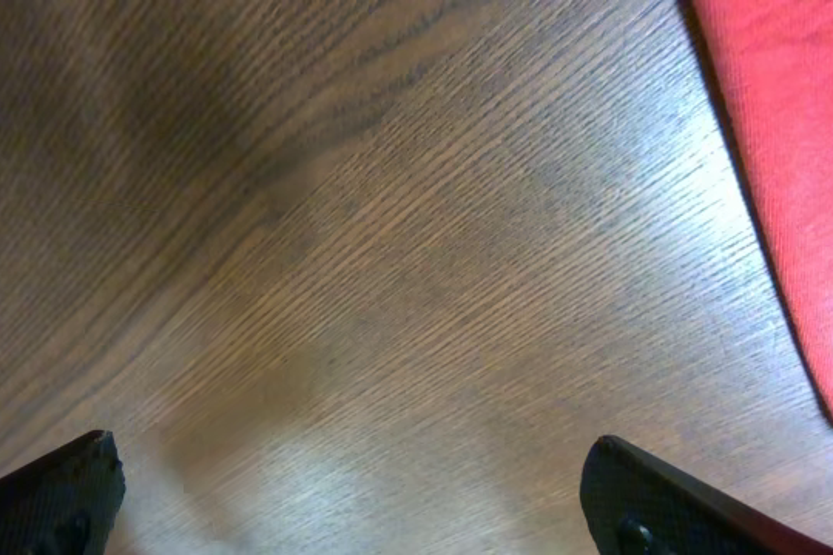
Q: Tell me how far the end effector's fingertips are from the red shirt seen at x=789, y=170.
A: About 147 millimetres
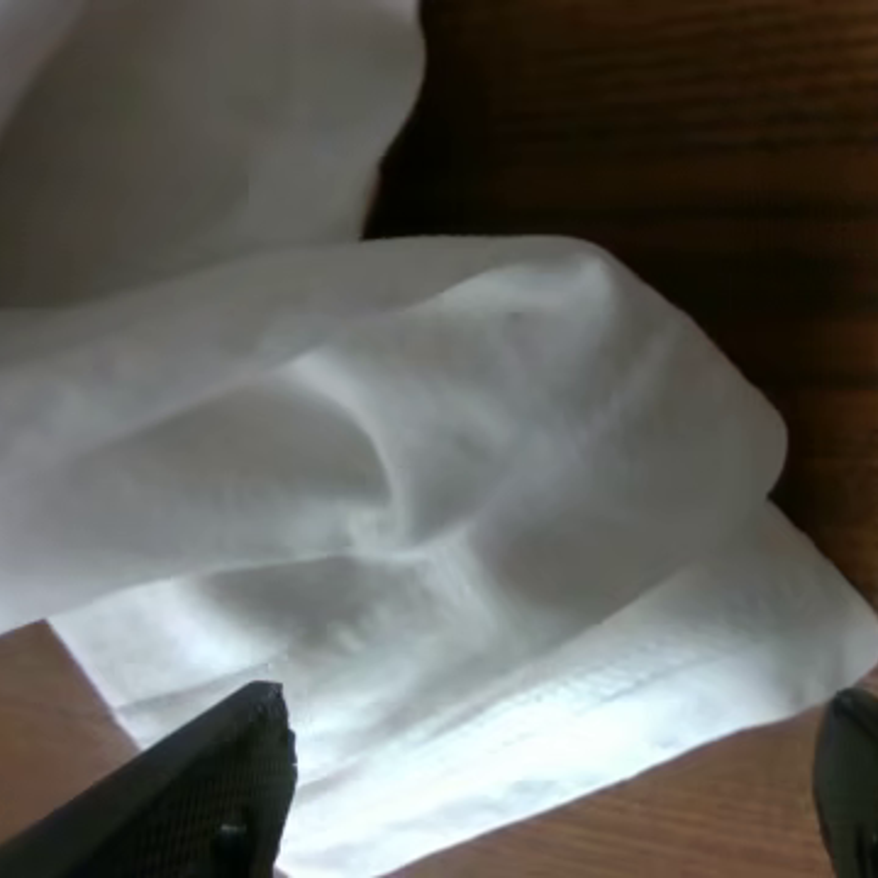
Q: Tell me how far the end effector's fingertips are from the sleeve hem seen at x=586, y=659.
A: About 11 millimetres
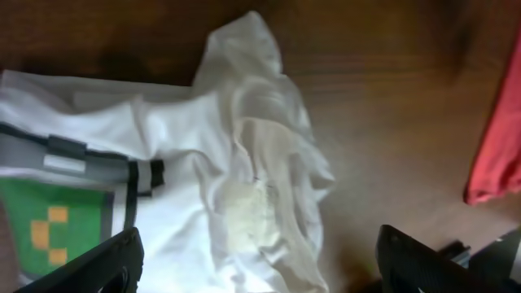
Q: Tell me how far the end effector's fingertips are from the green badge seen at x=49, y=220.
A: About 146 millimetres
